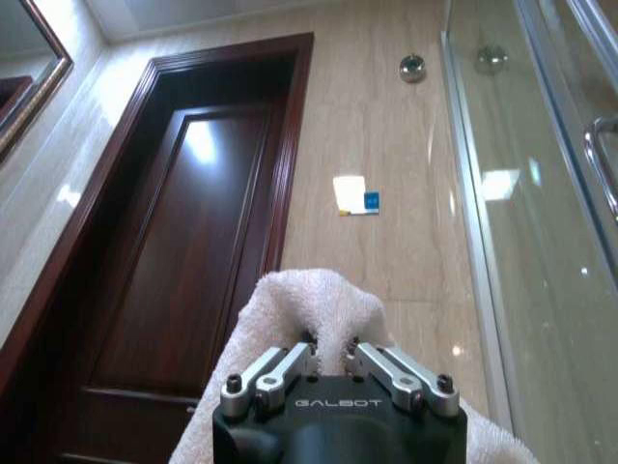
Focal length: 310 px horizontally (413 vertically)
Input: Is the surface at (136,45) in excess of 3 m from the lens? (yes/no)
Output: No
